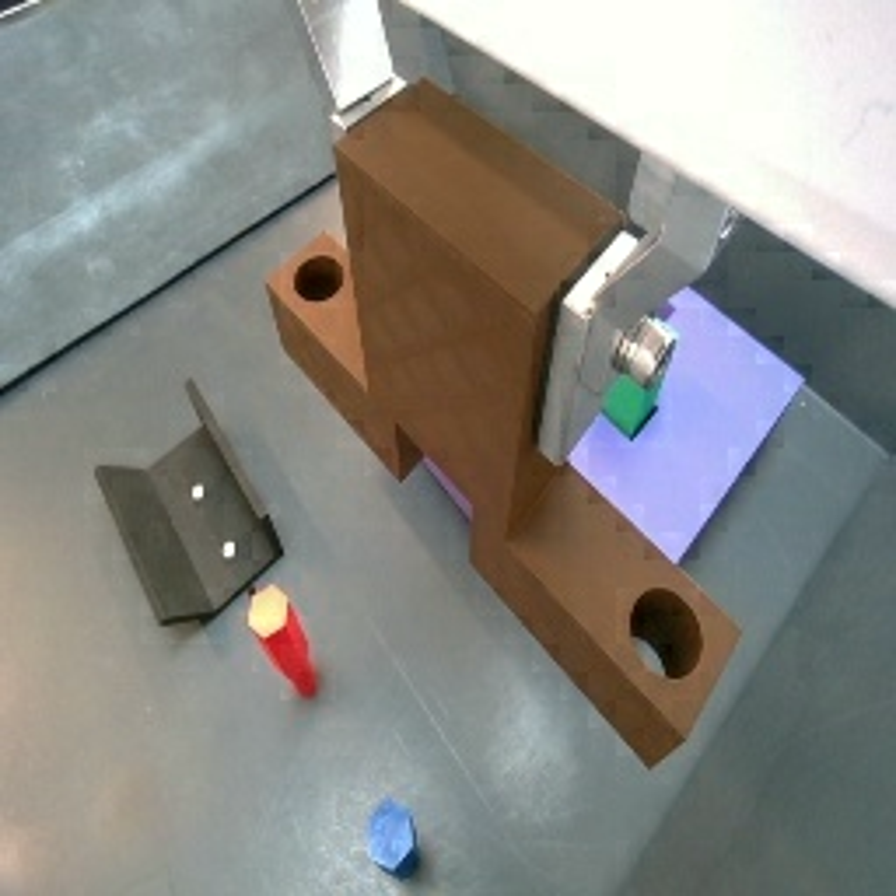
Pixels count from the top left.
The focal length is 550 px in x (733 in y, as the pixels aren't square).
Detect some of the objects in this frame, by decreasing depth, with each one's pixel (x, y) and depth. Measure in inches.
black angled bracket: [194, 526], 16.4 in
purple square plate: [722, 393], 15.9 in
green block: [624, 400], 14.8 in
red hexagonal peg: [274, 617], 11.3 in
blue hexagonal peg: [390, 827], 9.6 in

